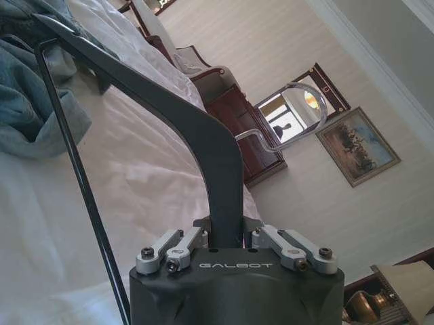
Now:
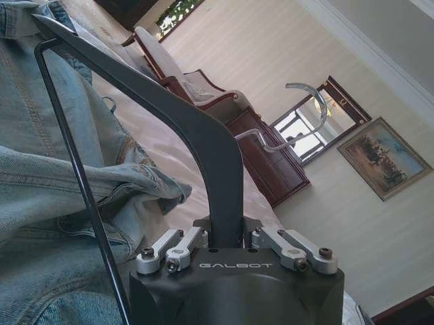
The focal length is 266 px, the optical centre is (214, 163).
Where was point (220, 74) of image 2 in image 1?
[211, 53]
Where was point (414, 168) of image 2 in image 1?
[384, 158]
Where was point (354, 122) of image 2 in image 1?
[334, 110]
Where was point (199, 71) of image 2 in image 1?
[191, 47]
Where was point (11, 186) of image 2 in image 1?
out of view
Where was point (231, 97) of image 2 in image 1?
[218, 72]
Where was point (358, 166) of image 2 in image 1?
[333, 152]
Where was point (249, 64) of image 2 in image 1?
[240, 45]
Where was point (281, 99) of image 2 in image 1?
[268, 82]
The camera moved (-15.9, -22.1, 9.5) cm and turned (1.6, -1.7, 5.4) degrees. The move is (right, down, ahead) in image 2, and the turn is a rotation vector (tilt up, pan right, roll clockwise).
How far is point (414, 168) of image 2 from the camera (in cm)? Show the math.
In image 1: (384, 158)
Lens distortion: small
With the camera's turn undone = (384, 158) rotated by (-1.6, 1.7, -5.4) degrees = (394, 149)
Parallax in x = 394 - 414 = -20 px
Pixels from centre = 394 - 214 = 180 px
Depth = (focal length × move right - pixels from centre × move ahead) / parallax = (266 × (-15.9) - 180 × 9.5) / (-20) = (-4229.4 - 1710) / (-20) = -5939.4 / (-20) = 297.0 cm
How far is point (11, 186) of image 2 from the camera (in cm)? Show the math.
In image 1: out of view, so can't triangulate
Depth by eye ≈ 23.6 cm
